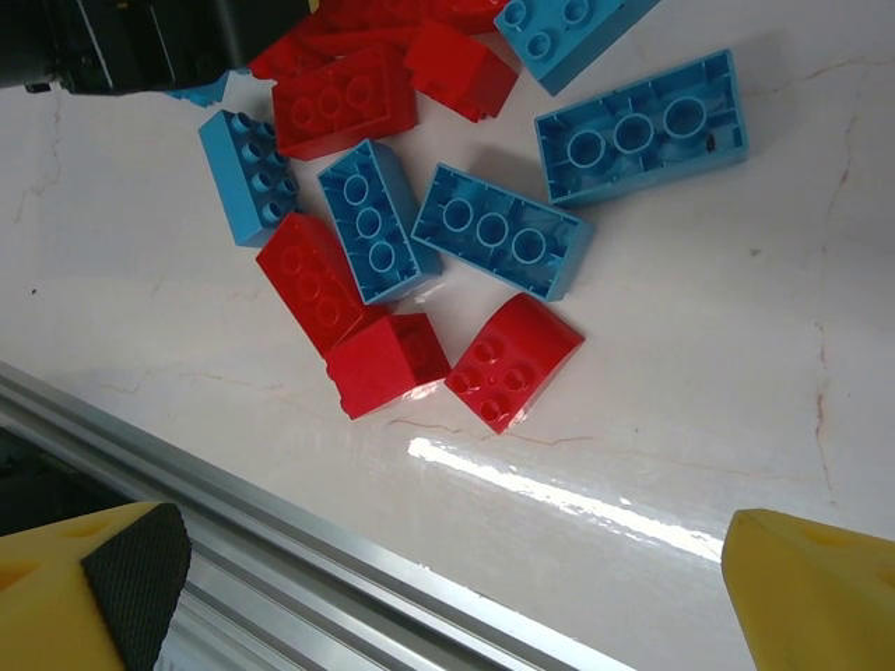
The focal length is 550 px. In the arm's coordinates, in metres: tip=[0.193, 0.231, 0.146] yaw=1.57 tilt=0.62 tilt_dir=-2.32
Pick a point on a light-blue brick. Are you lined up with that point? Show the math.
Light-blue brick: at (371, 201)
Where the gripper would land if lowered straight down: (613, 404)
Error right in the image ≈ -0.100 m
Error up in the image ≈ 0.082 m
Image right, in the arm's axes = (cos(yaw), sin(yaw)) = (cos(1.57), sin(1.57)) = (0.001, 1.000)
Image up, in the arm's axes = (-sin(yaw), cos(yaw)) = (-1.000, 0.001)
Move = error right × image right + error up × image up = -0.100 × (0.001, 1.000) + 0.082 × (-1.000, 0.001) = (-0.082, -0.100) m
Goal = tip + move = (0.193, 0.231) + (-0.082, -0.100) = (0.111, 0.131) m
Length of the move = √((-0.082)² + (-0.100)²) = 0.129 m
Lined up (within 0.02 m)? 0.129 ≥ 0.02, so no
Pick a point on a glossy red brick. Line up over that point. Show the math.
Glossy red brick: at (523, 343)
Where the gripper would land if lowered straight down: (613, 404)
Error right in the image ≈ -0.030 m
Error up in the image ≈ 0.024 m
Image right, in the arm's axes = (cos(yaw), sin(yaw)) = (cos(1.57), sin(1.57)) = (0.001, 1.000)
Image up, in the arm's axes = (-sin(yaw), cos(yaw)) = (-1.000, 0.001)
Move = error right × image right + error up × image up = -0.030 × (0.001, 1.000) + 0.024 × (-1.000, 0.001) = (-0.024, -0.030) m
Goal = tip + move = (0.193, 0.231) + (-0.024, -0.030) = (0.169, 0.201) m
Length of the move = √((-0.024)² + (-0.030)²) = 0.038 m
Already lined up (within 0.02 m)? 0.038 ≥ 0.02, so no
